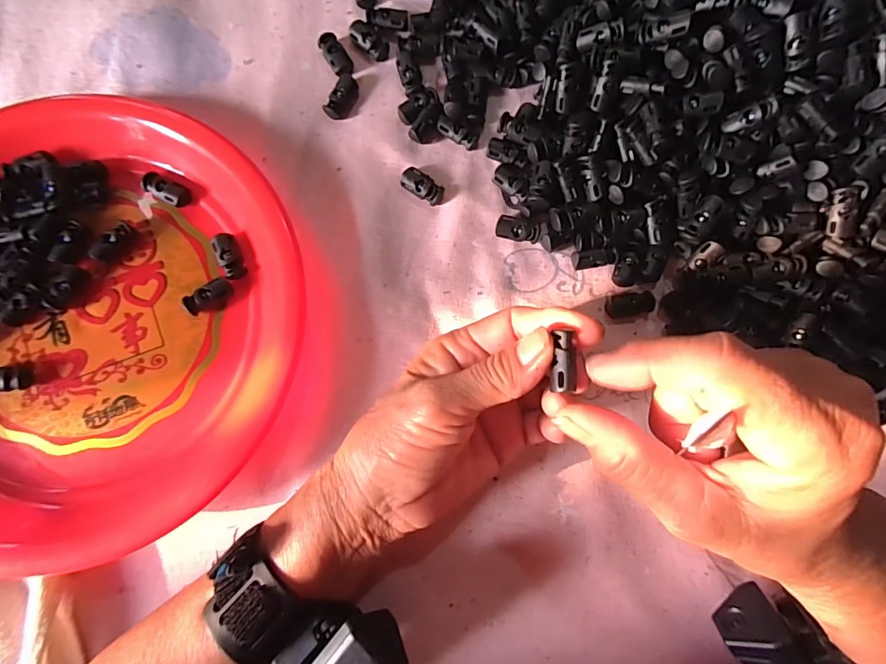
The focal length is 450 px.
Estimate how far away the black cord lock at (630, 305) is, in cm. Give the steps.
Edges: (604, 309), (656, 301)
Actual size ≈ 3.2 cm
Apparent size = √((656 − 604)² + (309 − 301)²) = 53 px
Depth = focal length × actual size ÷ apparent size = 450 × 3.2 ÷ 53 = 27.2 cm
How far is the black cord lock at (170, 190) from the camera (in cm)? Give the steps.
Edges: (141, 179), (192, 201)
Actual size ≈ 3.4 cm
Apparent size = √((192 − 141)² + (201 − 179)²) = 56 px
Depth = focal length × actual size ÷ apparent size = 450 × 3.4 ÷ 56 = 27.3 cm
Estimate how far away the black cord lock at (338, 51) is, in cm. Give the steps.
Edges: (323, 33), (350, 74)
Actual size ≈ 3.2 cm
Apparent size = √((350 − 323)² + (74 − 33)²) = 49 px
Depth = focal length × actual size ÷ apparent size = 450 × 3.2 ÷ 49 = 29.4 cm
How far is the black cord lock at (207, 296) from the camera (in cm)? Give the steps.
Edges: (188, 312), (232, 285)
Actual size ≈ 3.0 cm
Apparent size = √((232 − 188)² + (312 − 285)²) = 52 px
Depth = focal length × actual size ÷ apparent size = 450 × 3.0 ÷ 52 = 26.0 cm
